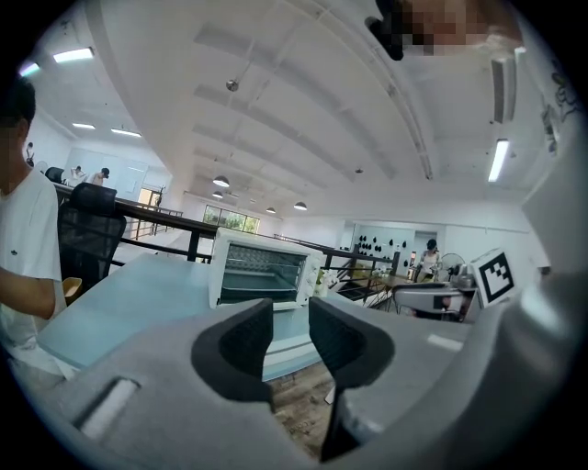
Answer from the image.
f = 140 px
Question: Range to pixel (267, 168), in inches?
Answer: 188.2 inches

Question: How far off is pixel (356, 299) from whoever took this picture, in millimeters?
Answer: 2422 millimeters

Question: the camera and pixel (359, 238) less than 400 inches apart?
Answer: yes

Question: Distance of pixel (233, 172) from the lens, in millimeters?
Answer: 4917 millimeters

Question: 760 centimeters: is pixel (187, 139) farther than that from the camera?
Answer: no

